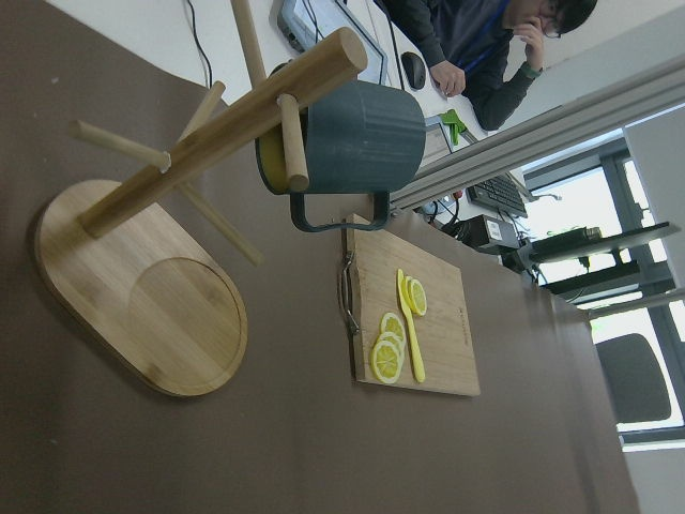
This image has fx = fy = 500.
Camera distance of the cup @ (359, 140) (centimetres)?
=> Around 32.2 centimetres.
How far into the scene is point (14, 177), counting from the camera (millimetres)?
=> Around 389 millimetres.
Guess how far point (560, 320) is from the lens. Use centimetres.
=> Around 142.1 centimetres.
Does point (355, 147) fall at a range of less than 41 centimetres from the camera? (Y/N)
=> Y.
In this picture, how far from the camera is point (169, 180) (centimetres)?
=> Around 34.4 centimetres.
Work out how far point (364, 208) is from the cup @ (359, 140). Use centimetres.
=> Around 45.4 centimetres.
